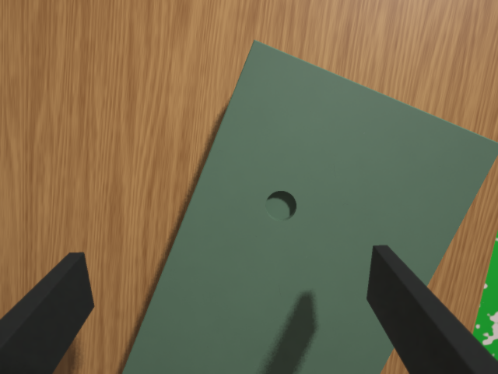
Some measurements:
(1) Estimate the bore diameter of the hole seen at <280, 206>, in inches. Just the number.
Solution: 0.6
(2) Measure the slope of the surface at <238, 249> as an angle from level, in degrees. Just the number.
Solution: 0
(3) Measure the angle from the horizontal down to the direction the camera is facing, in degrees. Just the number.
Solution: 81
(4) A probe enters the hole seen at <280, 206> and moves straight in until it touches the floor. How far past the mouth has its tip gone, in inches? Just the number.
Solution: 0.2
